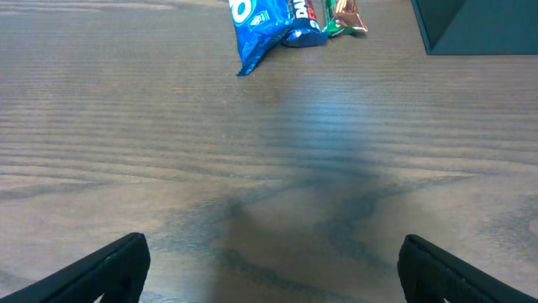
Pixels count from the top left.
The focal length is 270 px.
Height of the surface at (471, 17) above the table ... 0.036 m.
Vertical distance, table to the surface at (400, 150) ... 0.000 m.
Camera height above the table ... 0.177 m.
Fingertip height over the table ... 0.076 m.
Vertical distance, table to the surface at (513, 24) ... 0.030 m.
